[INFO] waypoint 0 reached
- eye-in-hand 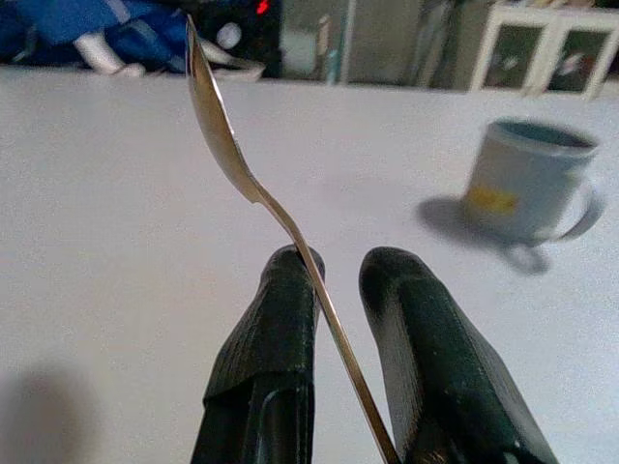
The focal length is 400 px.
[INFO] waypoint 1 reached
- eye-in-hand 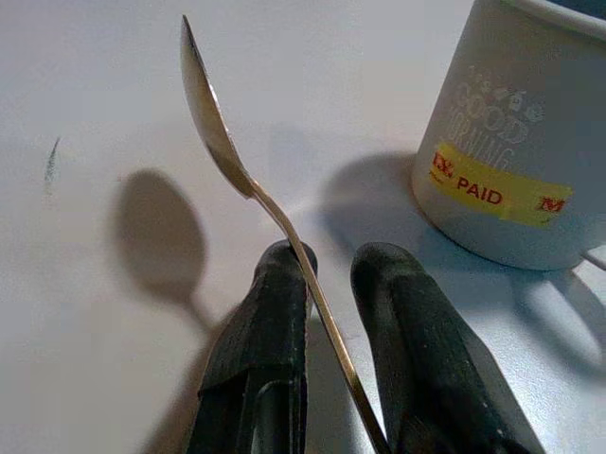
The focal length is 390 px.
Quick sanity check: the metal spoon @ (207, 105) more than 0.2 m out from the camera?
no
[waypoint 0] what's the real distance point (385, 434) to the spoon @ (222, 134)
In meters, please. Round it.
0.08 m
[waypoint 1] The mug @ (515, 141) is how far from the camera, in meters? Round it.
0.11 m
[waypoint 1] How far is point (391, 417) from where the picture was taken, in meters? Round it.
0.07 m
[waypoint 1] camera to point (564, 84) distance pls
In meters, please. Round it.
0.09 m
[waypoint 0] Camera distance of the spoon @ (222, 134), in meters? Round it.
0.11 m
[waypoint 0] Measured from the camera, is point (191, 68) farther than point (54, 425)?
no
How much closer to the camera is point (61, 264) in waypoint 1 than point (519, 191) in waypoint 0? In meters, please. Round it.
0.17 m
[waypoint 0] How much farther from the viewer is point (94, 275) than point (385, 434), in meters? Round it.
0.16 m
